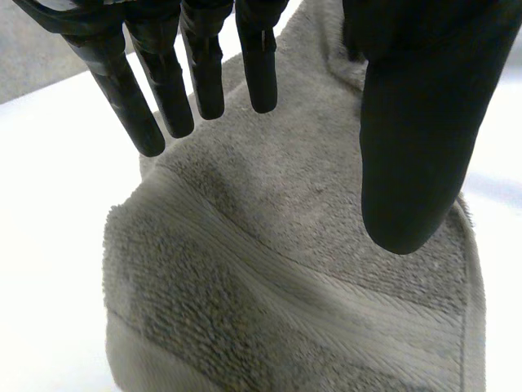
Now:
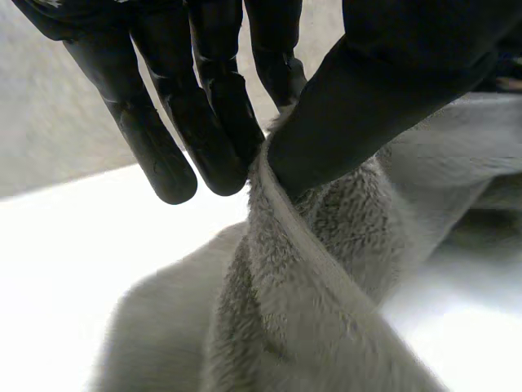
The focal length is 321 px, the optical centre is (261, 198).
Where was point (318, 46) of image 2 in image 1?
out of view
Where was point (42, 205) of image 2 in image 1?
[33, 105]
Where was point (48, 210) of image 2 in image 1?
[41, 108]
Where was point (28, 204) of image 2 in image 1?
[19, 107]
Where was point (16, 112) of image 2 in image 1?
out of view
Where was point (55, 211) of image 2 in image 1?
[48, 108]
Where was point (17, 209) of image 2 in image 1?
[10, 112]
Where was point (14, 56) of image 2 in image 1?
out of view
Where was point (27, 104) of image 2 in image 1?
out of view
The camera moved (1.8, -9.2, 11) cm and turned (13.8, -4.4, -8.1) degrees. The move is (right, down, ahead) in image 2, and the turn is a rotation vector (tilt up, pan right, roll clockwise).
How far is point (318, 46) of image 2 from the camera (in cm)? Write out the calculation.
Same point in image 1: out of view, so can't triangulate
Estimated depth ≈ 82.0 cm
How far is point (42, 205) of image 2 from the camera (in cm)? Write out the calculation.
Same point in image 1: (33, 105)
Lens distortion: small
Without the rotation = (33, 105) rotated by (-13.8, 4.4, 8.1) degrees = (86, 161)
Disparity in x = 86 − 42 = 44 px
Pixels from centre = 86 − 261 = -175 px
Depth = (focal length × move right − pixels from centre × move ahead) / disparity = (321 × 1.8 − (-175) × 11) / 44 = (577.8 − (-1925)) / 44 = 2502.8 / 44 = 56.9 cm
